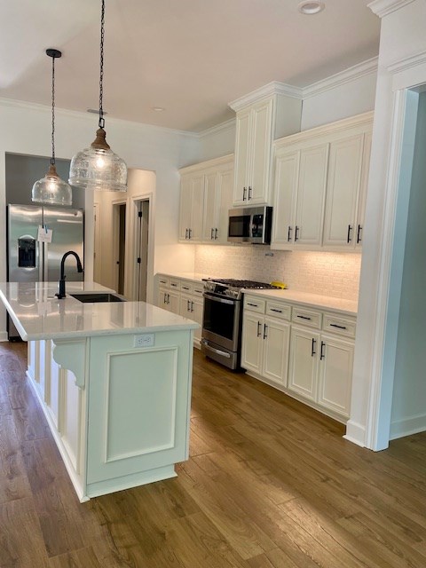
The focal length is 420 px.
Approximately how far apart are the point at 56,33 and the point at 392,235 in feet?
9.66

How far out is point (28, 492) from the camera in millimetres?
2252

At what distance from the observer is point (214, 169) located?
5359mm

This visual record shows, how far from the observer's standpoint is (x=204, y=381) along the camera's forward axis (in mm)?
4191

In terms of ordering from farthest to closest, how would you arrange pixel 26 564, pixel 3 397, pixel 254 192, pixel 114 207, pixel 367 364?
pixel 114 207 > pixel 254 192 > pixel 3 397 > pixel 367 364 > pixel 26 564

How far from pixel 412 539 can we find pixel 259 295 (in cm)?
242

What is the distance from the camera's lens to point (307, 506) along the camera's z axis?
7.30ft

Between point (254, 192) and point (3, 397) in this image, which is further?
point (254, 192)

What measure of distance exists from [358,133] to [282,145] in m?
0.95

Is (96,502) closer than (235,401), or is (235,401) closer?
(96,502)

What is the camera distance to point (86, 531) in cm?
197

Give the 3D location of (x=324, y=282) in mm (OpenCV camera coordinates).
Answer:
(1081, -13, 4125)

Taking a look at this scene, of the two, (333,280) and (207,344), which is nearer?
(333,280)

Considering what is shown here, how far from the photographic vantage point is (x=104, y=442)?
221 cm

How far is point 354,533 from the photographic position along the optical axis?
203 cm

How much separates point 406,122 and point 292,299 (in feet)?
5.38

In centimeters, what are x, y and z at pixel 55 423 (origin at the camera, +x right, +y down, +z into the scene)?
(-107, 95, 288)

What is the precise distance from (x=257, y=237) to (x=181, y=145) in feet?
8.04

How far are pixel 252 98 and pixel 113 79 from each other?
56.3 inches

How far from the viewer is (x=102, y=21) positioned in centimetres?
283

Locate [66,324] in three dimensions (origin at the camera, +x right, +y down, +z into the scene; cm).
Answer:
(-74, 20, 215)

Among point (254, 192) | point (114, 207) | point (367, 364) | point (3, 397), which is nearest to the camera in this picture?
point (367, 364)

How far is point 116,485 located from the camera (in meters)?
2.30
